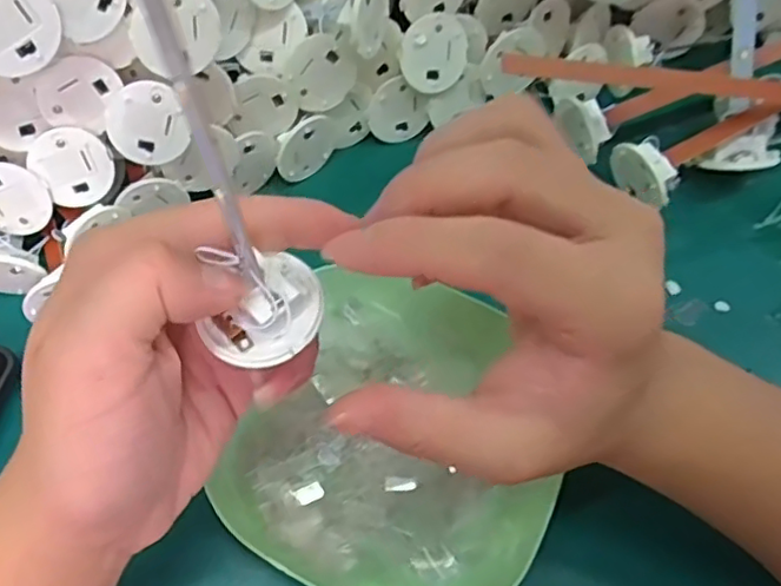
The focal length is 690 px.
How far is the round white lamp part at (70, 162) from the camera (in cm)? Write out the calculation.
Edges: (26, 167), (115, 167)
Real span ~ 4.2 cm
Span in the image = 115 - 26 = 89 px
Distance from the camera = focal length * real span / span in the image = 690 * 4.2 / 89 = 32.6 cm
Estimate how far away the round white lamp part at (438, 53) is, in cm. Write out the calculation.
Edges: (433, 12), (433, 94)
Real span ~ 4.4 cm
Span in the image = 94 - 12 = 82 px
Distance from the camera = focal length * real span / span in the image = 690 * 4.4 / 82 = 37.0 cm
